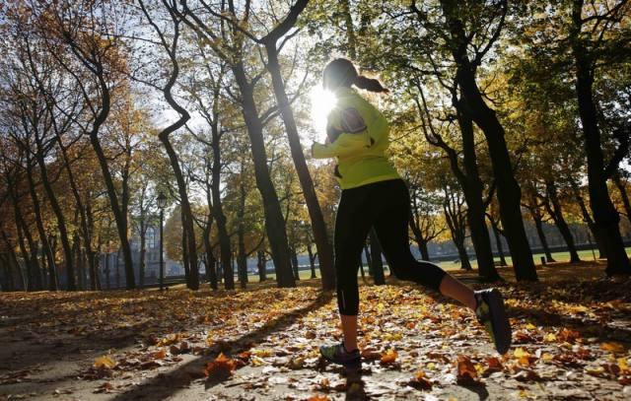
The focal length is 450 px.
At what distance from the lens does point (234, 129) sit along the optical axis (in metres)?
21.8

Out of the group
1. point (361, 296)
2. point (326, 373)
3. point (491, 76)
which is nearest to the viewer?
point (326, 373)

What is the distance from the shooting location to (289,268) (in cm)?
1541

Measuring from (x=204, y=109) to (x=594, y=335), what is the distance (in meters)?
21.8

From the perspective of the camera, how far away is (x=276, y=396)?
2.95 meters

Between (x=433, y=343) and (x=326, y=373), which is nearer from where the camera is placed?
(x=326, y=373)

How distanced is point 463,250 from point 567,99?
984 inches

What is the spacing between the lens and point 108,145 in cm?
2791

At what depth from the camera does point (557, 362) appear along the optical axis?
10.5 feet

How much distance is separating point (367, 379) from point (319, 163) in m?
31.5

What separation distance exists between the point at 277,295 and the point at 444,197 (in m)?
29.8

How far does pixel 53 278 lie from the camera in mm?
26156

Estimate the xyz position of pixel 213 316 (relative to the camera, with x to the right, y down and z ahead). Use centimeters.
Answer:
(-175, 200, 766)

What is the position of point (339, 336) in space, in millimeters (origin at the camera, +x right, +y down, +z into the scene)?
(277, 1561, 5113)

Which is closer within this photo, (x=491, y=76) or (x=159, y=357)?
(x=159, y=357)

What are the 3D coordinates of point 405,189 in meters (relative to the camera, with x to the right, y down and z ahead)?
(0.70, -0.08, 3.45)

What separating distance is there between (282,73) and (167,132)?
564 centimetres

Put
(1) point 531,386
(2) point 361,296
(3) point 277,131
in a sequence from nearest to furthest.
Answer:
(1) point 531,386
(2) point 361,296
(3) point 277,131

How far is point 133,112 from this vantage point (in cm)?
2562

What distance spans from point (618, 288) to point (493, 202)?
27649 millimetres

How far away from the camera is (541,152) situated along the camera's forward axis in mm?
25188

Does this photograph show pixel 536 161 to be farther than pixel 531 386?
Yes

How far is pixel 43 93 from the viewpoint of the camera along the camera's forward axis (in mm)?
22641
